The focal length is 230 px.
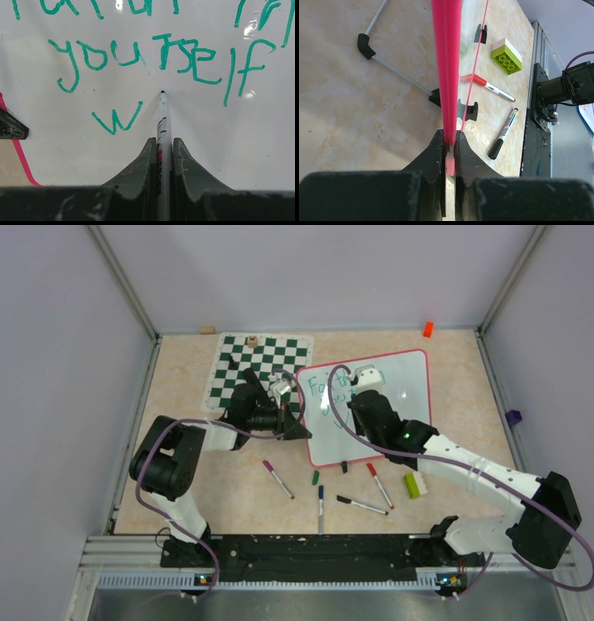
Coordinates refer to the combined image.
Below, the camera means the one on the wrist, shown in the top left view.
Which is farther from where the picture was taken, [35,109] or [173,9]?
[35,109]

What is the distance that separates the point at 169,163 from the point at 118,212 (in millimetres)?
67

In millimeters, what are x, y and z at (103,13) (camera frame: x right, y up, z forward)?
(-30, 67, 159)

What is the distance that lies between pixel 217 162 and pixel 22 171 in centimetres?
24.5

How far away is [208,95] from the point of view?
0.190m

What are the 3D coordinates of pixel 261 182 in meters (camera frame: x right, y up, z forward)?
(0.134, -0.084, 0.249)

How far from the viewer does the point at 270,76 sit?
0.175 m

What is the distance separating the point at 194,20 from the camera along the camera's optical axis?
156 mm

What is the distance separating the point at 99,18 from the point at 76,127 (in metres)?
0.106

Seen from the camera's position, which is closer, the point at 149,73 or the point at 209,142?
the point at 149,73

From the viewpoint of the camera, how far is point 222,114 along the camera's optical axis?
200 millimetres

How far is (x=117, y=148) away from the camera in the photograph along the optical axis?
0.768ft

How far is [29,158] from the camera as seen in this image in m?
0.251

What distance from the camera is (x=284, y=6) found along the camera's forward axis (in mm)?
144

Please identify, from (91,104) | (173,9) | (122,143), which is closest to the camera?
(173,9)

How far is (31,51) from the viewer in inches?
7.08

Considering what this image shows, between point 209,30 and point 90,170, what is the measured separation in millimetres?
190
